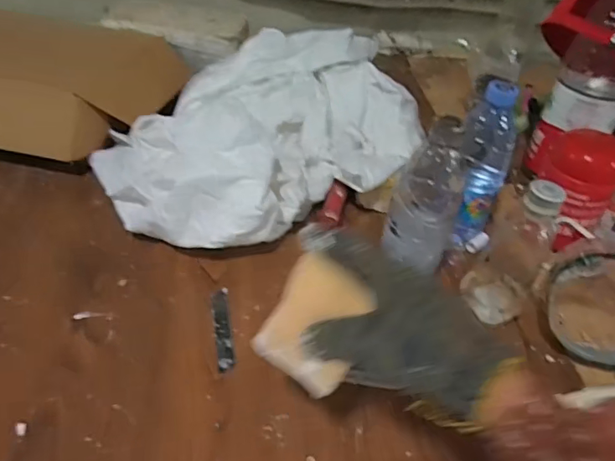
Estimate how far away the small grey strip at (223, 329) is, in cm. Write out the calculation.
Edges: (219, 289), (227, 370)
Real size ≈ 8.1 cm
Size in the image = √((227 − 219)² + (370 − 289)²) = 81 px
Focal length ≈ 500 px
Depth = focal length × real size / size in the image = 500 × 8.1 / 81 = 50.0 cm
